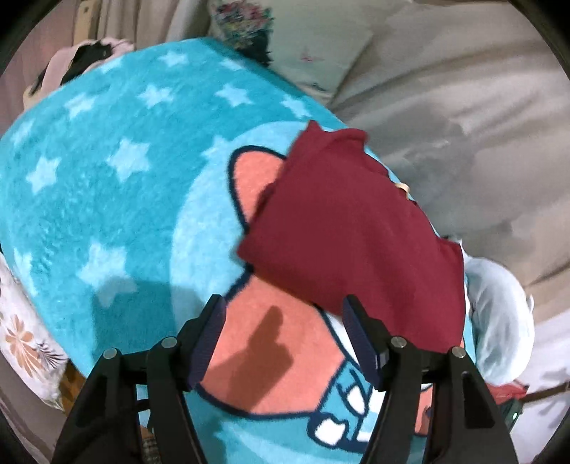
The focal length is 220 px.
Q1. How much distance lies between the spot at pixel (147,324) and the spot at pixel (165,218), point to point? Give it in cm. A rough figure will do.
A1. 9 cm.

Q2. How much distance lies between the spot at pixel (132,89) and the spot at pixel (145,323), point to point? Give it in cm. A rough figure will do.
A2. 29 cm.

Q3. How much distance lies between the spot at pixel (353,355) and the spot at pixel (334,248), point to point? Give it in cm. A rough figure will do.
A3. 12 cm.

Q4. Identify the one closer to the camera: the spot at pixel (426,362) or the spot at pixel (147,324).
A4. The spot at pixel (426,362).

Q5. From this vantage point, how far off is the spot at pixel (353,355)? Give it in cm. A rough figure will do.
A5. 20 cm.

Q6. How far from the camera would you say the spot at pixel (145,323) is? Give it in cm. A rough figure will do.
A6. 13 cm.

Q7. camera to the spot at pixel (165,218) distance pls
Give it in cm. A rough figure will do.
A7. 17 cm.

